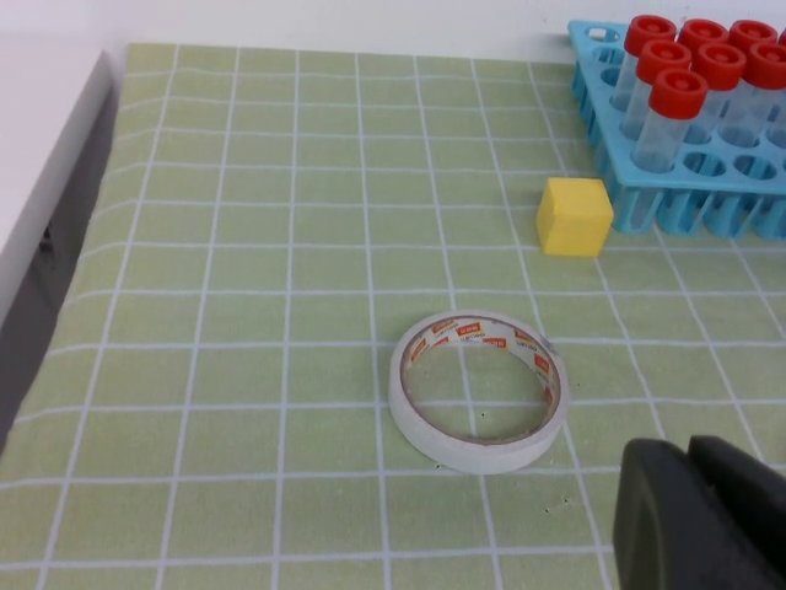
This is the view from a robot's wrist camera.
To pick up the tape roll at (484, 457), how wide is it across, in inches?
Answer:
Around 3.7 inches
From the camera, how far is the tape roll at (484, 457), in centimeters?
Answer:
Around 36.7 centimeters
